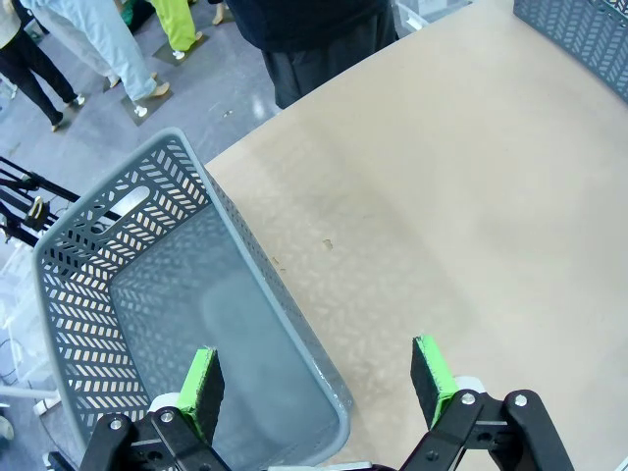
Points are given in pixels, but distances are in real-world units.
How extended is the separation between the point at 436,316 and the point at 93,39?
5.984 feet

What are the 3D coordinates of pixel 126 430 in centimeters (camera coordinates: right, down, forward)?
(-5.4, 5.6, 8.1)

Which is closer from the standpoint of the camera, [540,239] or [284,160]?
[540,239]

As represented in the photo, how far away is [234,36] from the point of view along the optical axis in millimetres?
1901

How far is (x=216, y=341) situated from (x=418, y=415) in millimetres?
216

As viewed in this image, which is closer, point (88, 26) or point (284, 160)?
point (284, 160)

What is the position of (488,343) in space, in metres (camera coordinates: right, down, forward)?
(0.165, 0.101, 0.298)

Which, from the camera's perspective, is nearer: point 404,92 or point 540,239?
point 540,239

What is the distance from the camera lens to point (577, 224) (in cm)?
31.1

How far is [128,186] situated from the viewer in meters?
0.326

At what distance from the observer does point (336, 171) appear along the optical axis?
39.5 centimetres

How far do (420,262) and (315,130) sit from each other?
0.204 meters

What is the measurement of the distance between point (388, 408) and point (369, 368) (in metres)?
0.043

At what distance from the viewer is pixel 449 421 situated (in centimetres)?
8.5

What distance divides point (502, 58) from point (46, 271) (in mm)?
628

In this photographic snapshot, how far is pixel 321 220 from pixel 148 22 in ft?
9.423

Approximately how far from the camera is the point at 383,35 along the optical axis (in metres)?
0.633

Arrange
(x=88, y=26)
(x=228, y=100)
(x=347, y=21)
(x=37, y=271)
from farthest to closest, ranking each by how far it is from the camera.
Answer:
(x=228, y=100) → (x=88, y=26) → (x=347, y=21) → (x=37, y=271)

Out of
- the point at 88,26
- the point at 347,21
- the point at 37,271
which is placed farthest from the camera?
the point at 88,26

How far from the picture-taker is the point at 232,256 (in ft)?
1.261

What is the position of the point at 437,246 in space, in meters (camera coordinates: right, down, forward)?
(0.124, 0.010, 0.341)

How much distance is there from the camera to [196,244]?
0.398 m

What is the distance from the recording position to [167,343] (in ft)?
1.196
